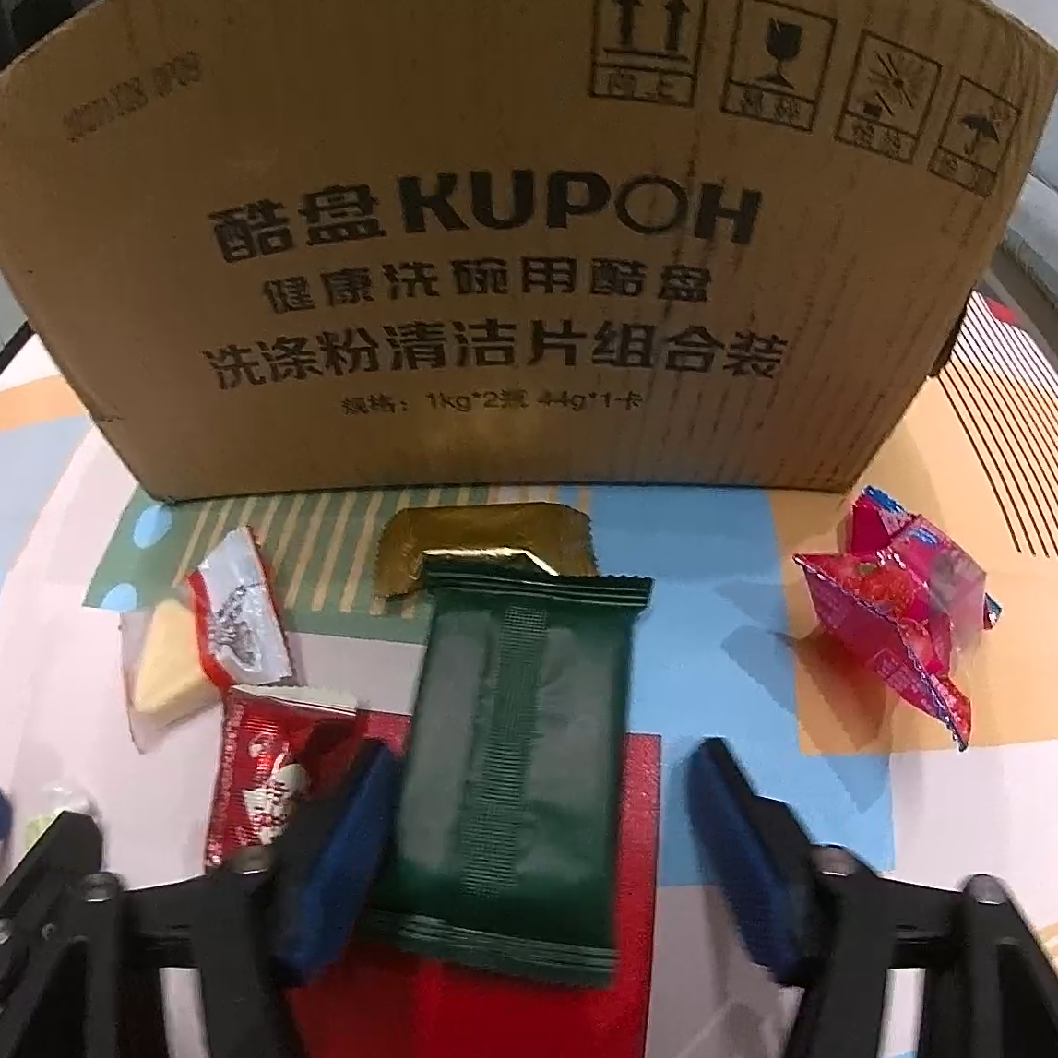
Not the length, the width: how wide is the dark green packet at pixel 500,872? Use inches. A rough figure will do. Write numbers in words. two inches
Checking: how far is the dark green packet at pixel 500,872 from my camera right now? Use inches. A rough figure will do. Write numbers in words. four inches
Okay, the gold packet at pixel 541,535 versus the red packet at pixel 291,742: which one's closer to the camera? the red packet
